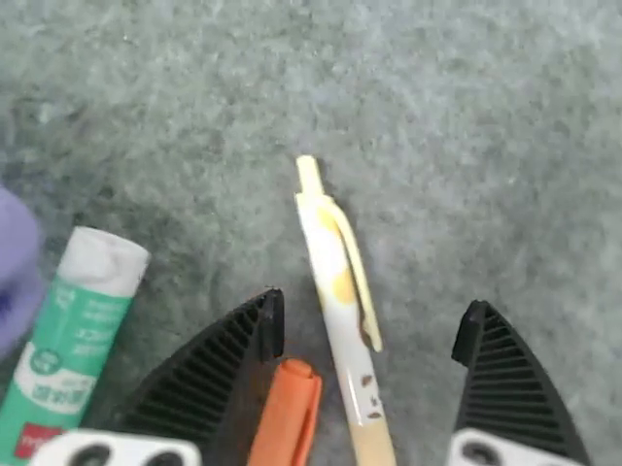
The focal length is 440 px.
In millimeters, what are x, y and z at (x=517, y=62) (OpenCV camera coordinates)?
(68, -59, 153)

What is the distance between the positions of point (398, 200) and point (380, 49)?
52mm

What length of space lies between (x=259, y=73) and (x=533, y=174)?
9.8 centimetres

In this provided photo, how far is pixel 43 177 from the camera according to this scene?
13.5cm

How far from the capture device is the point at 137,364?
133mm

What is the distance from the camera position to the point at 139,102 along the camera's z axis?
0.458ft

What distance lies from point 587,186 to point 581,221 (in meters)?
0.012

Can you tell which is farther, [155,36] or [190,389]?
[155,36]

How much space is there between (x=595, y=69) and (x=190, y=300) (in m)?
0.160

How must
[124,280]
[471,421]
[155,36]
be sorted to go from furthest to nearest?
[155,36]
[124,280]
[471,421]

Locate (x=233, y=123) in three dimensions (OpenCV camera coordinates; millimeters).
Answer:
(-28, -35, 142)

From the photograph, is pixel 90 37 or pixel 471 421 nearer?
pixel 471 421

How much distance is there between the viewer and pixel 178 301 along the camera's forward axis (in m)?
0.136

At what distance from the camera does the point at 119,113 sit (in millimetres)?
139

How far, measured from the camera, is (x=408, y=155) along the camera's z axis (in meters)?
0.147

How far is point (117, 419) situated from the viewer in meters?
0.080

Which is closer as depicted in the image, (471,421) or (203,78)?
(471,421)

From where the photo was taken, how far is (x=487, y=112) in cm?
15.0

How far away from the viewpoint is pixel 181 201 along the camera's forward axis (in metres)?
0.138

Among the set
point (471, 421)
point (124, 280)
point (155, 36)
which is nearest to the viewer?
point (471, 421)

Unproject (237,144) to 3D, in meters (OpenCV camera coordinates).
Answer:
(-0.027, -0.029, 0.141)

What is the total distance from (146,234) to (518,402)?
111 millimetres
